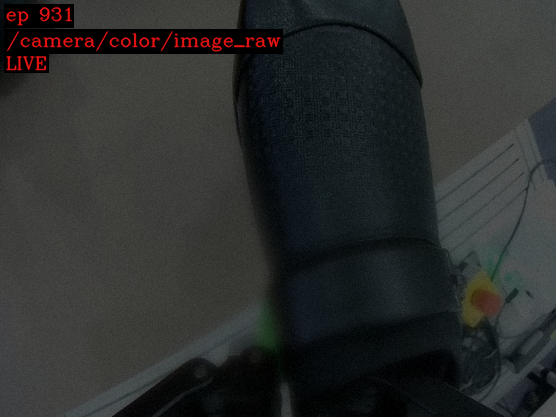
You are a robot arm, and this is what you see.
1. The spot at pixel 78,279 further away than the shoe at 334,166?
Yes
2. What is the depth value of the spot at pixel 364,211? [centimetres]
9.8
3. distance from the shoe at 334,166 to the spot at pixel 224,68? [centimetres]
26.7
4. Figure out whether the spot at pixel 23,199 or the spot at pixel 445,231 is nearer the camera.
spot at pixel 23,199
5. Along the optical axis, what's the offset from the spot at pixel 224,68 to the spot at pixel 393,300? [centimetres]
-24.0
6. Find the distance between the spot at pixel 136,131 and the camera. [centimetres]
32.4
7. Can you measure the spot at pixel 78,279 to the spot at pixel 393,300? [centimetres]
34.6
